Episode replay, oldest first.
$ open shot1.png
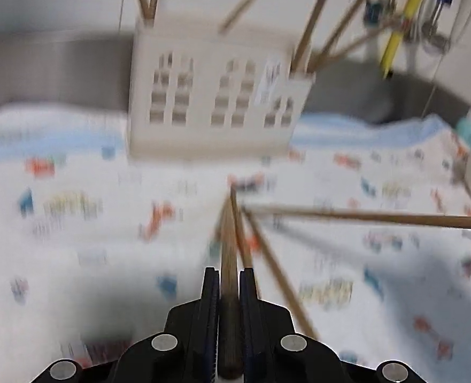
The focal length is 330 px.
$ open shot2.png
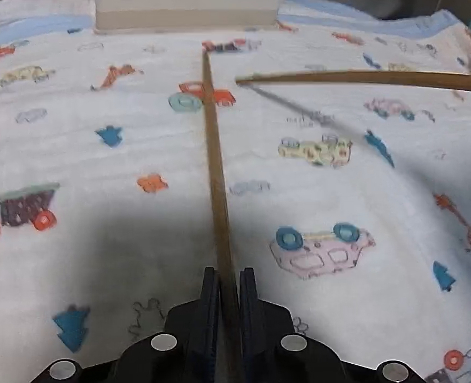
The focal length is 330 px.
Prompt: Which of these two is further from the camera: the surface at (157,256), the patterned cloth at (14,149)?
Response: patterned cloth at (14,149)

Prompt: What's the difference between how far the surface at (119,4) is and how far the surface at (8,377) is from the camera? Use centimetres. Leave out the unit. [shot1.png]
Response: 18.5

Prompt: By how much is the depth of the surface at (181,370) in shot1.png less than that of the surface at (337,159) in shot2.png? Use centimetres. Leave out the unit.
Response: 12.2

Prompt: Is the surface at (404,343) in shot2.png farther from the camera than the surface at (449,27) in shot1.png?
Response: no

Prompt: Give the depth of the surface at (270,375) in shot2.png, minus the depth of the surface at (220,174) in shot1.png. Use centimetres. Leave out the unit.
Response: -27.4

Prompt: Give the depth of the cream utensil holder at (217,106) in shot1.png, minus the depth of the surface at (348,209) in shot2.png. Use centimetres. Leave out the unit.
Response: 14.7

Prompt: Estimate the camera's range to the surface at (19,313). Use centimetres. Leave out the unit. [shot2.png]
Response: 10.5

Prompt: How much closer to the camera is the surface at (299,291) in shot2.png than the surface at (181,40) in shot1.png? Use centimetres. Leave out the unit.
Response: 12.6

